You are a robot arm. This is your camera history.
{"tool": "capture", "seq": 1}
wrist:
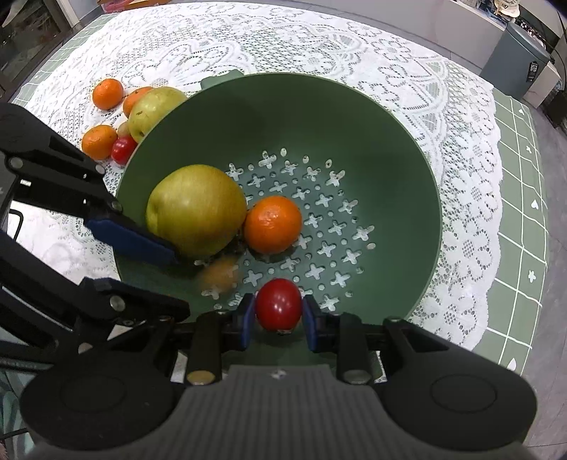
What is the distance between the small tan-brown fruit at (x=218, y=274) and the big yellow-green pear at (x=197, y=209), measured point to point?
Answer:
Roughly 7.4 cm
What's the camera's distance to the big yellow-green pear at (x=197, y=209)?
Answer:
Roughly 14.9 cm
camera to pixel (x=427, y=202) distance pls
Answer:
Roughly 14.3 cm
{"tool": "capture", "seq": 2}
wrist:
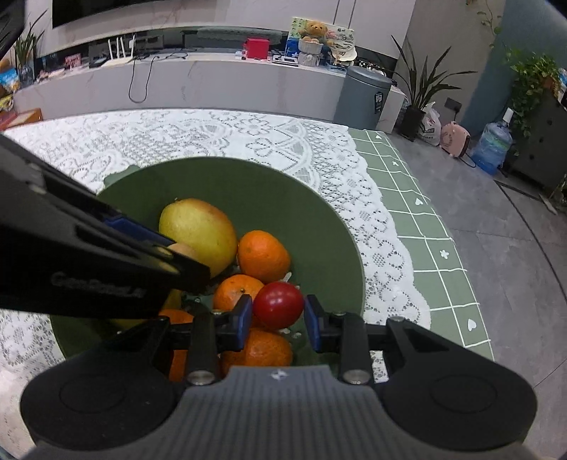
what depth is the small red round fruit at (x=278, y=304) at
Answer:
Roughly 13.8 cm
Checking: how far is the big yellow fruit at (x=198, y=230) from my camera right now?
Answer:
Roughly 18.9 cm
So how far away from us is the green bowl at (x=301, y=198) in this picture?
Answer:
Roughly 20.3 cm
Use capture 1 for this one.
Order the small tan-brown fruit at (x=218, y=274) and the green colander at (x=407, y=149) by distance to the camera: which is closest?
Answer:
The green colander
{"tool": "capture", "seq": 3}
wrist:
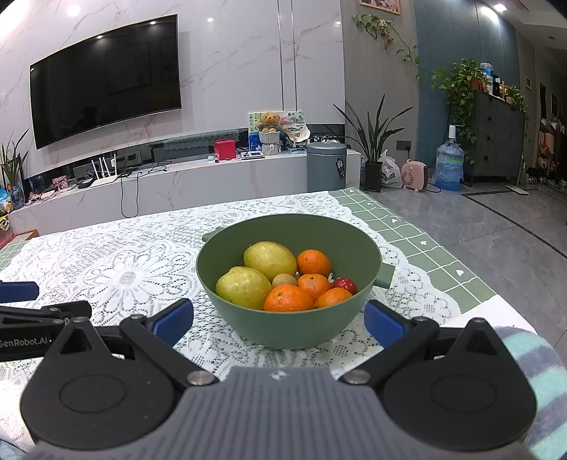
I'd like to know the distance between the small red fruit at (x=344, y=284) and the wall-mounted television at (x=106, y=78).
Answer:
Roughly 192.4 cm
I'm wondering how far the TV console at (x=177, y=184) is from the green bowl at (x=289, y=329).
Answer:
Roughly 156.7 cm
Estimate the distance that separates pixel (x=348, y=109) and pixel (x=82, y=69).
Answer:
Roughly 202.4 cm
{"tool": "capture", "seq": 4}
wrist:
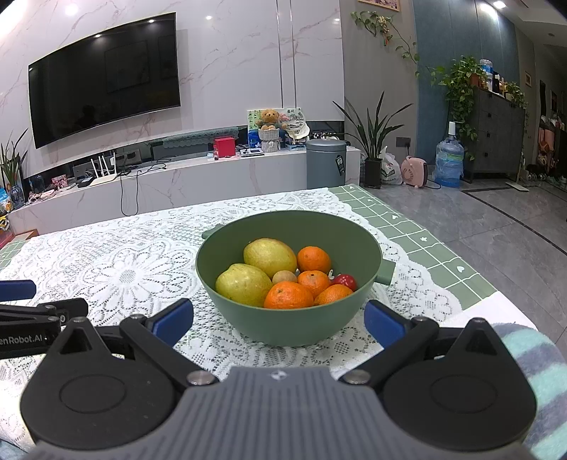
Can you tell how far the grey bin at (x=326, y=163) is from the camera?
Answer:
Roughly 151.0 cm
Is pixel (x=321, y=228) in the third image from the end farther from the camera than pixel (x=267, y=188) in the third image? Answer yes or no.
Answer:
No
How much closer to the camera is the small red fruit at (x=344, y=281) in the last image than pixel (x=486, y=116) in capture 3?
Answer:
151.8 cm
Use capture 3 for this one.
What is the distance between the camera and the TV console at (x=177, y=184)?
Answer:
Roughly 157.7 cm
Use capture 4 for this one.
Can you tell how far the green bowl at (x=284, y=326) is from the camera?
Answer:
Roughly 21.2 cm
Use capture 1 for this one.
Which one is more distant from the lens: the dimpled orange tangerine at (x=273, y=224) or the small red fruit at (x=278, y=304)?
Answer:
The dimpled orange tangerine
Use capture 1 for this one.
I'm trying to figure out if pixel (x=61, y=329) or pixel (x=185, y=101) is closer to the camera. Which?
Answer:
Pixel (x=61, y=329)
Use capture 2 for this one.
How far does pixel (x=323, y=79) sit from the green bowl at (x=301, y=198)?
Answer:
Roughly 140.8 cm
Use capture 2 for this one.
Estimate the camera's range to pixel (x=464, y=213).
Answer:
Roughly 114.1 cm
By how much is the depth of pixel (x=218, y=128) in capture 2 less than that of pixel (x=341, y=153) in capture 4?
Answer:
108.4 cm
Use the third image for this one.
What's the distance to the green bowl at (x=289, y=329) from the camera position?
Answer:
Roughly 21.4 cm
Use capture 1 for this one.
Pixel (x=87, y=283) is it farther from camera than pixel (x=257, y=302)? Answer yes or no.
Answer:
No
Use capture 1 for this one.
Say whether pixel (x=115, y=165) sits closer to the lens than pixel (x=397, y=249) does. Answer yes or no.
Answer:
No
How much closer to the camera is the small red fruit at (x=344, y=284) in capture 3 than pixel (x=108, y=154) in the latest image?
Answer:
125.8 cm
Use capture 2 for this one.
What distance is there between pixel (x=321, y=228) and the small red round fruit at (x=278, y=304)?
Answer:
Roughly 7.8 cm
